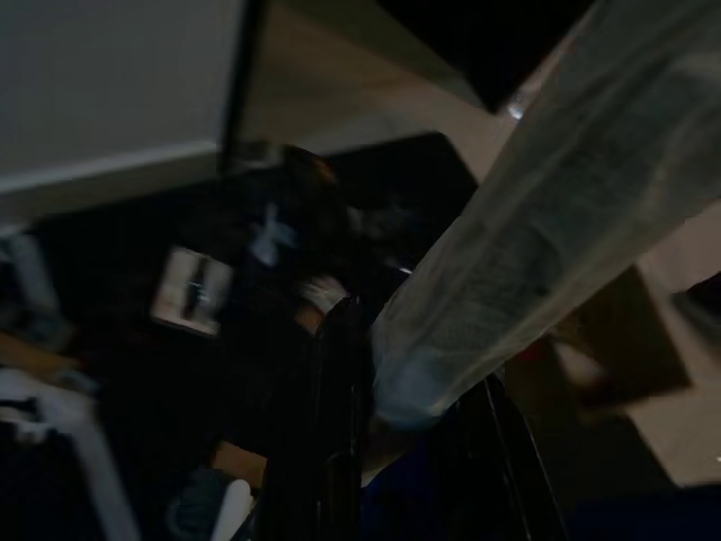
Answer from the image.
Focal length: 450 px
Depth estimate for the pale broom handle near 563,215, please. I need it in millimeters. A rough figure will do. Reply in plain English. Maybe 51 mm.
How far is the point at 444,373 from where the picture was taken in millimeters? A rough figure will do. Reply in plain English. Looks like 63 mm.
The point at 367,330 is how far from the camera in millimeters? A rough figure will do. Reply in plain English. Somewhere near 77 mm.
